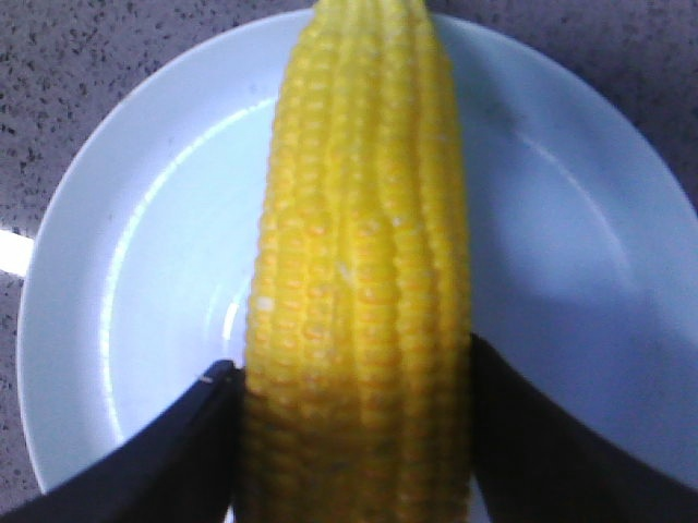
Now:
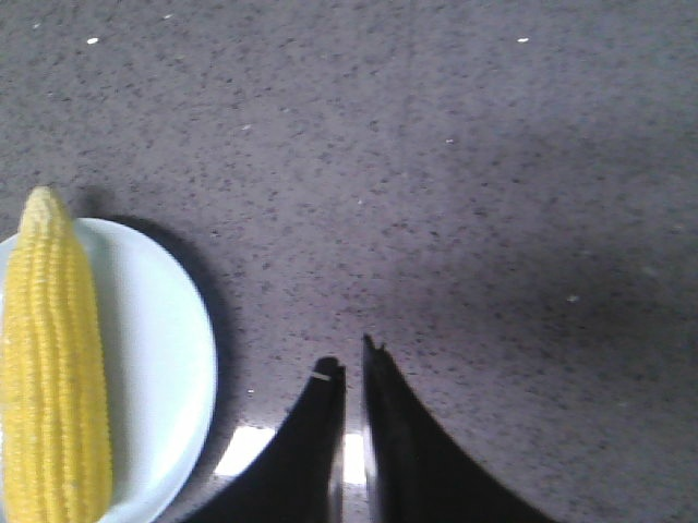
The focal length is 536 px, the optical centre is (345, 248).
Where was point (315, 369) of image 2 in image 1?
on the gripper
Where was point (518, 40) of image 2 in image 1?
out of view
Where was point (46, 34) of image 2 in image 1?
out of view
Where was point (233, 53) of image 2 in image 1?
out of view
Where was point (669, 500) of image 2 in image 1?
out of view
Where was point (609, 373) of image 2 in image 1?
out of view
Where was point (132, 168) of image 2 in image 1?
out of view
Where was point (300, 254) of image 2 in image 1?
out of view
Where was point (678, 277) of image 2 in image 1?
out of view
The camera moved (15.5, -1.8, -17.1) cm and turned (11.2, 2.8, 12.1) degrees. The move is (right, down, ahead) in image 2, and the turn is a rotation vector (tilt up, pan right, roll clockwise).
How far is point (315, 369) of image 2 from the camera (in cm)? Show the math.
Match in image 1: it moves with the camera, so can't triangulate
Estimated depth ≈ 10.3 cm
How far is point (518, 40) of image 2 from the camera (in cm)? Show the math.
Match in image 1: out of view, so can't triangulate
Estimated depth ≈ 30.0 cm
